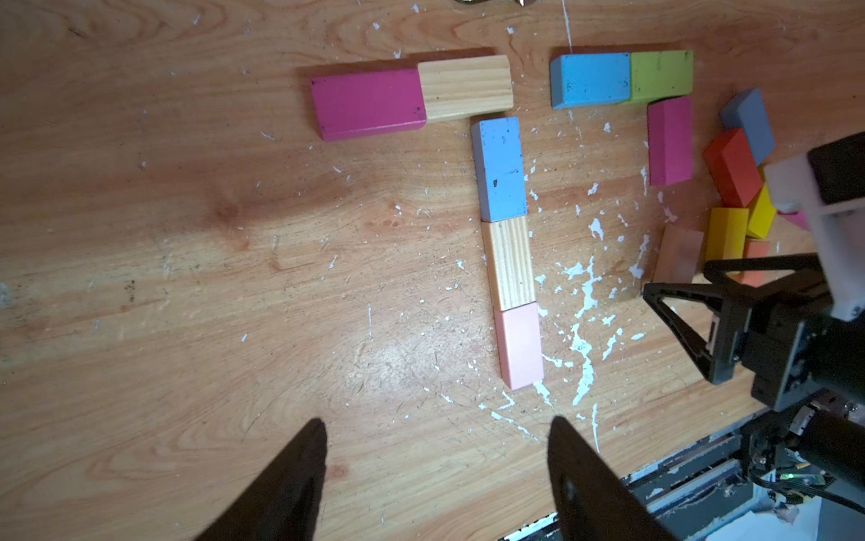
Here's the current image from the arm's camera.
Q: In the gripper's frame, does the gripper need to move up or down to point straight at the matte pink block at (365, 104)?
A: For pointing at the matte pink block at (365, 104), the required vertical shift in gripper coordinates is up.
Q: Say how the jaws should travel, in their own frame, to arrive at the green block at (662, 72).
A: The fingertips will meet the green block at (662, 72) after a gripper-frame move of 0.168 metres to the right, 0.104 metres up and 0.198 metres forward.
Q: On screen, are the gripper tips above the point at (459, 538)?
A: Yes.
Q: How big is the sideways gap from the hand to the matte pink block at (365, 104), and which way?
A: My estimate is 0.040 metres to the left.
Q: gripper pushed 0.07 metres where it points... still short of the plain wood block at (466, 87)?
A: Yes
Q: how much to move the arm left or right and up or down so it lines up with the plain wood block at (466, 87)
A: Just 0.018 metres to the right and 0.093 metres up.
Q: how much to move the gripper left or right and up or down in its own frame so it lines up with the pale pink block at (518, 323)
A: Aligning the claw with the pale pink block at (518, 323) in the gripper frame takes 0.059 metres to the right and 0.049 metres down.
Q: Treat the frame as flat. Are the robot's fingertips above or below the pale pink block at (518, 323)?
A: The robot's fingertips appear below the pale pink block at (518, 323) in the frame.
